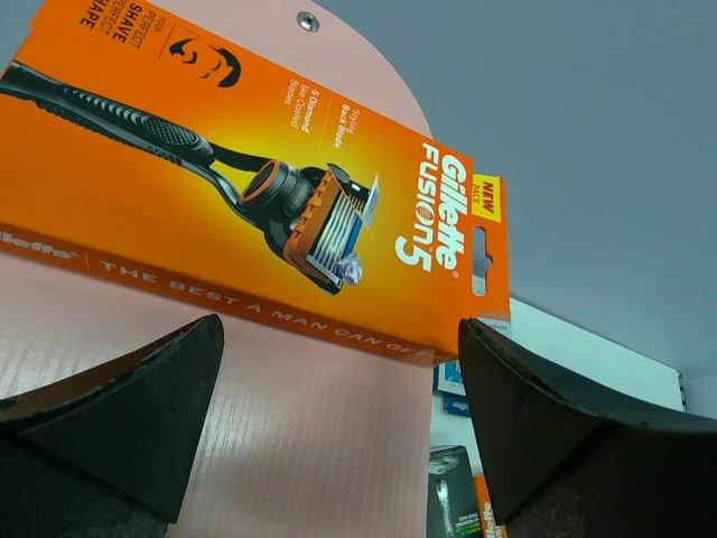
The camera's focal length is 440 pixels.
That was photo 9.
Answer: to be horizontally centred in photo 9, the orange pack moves right.
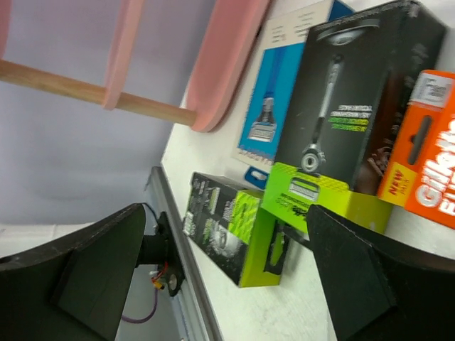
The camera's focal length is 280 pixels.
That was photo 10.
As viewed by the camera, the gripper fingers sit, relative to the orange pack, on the left.
